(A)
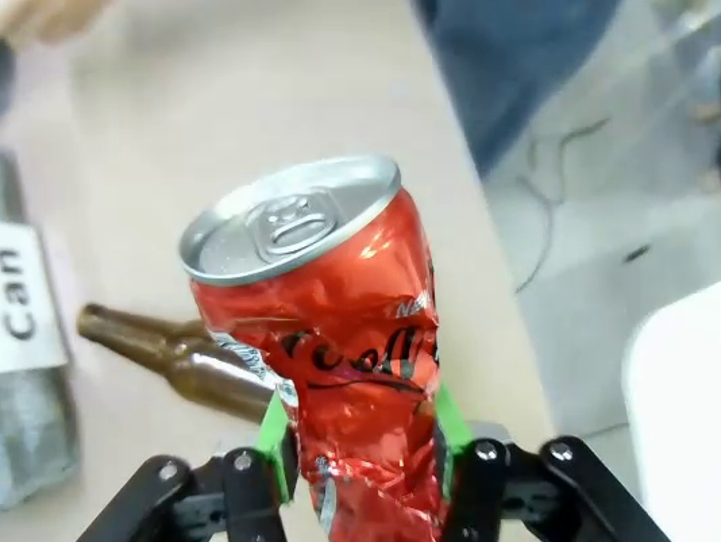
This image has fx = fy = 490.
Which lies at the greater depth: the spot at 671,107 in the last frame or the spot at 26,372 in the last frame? spot at 671,107 in the last frame
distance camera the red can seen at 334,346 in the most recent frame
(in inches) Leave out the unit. 4.5
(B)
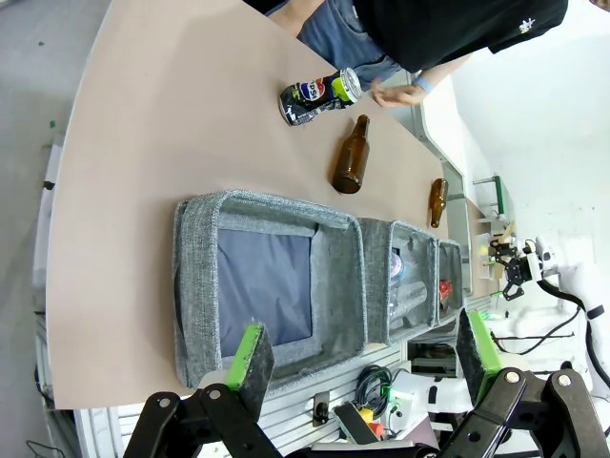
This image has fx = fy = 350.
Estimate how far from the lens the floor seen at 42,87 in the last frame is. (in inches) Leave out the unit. 34.3
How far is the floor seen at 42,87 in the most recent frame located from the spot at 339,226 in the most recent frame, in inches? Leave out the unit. 44.8
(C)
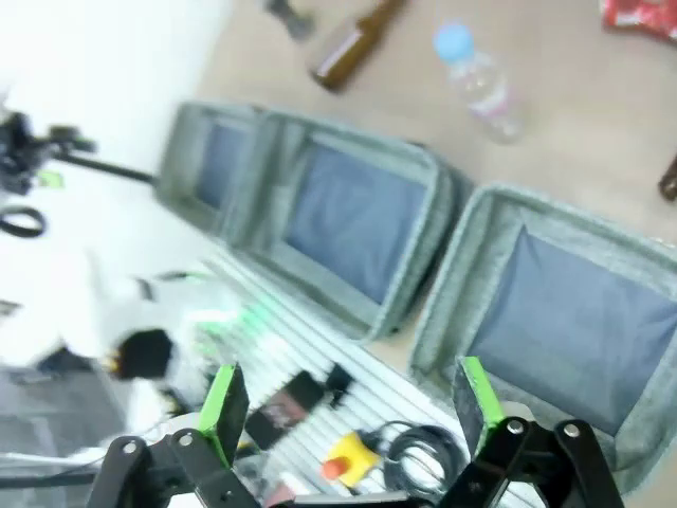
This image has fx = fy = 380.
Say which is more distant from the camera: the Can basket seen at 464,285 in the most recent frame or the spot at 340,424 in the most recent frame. spot at 340,424 in the most recent frame
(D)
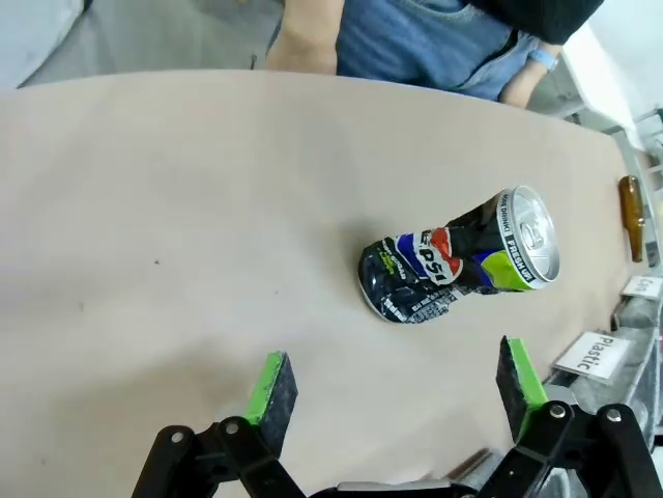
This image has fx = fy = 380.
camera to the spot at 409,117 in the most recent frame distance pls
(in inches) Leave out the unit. 13.0
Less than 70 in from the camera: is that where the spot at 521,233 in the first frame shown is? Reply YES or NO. YES
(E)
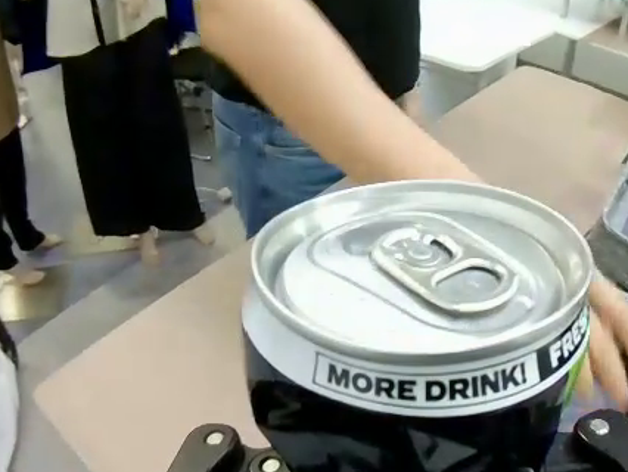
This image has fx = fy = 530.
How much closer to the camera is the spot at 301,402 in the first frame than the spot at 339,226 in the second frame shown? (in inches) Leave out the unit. 16.4
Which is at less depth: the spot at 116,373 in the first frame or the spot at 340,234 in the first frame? spot at 340,234 in the first frame
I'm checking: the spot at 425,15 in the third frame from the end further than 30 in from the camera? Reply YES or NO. NO
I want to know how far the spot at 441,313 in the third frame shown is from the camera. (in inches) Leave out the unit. 15.1
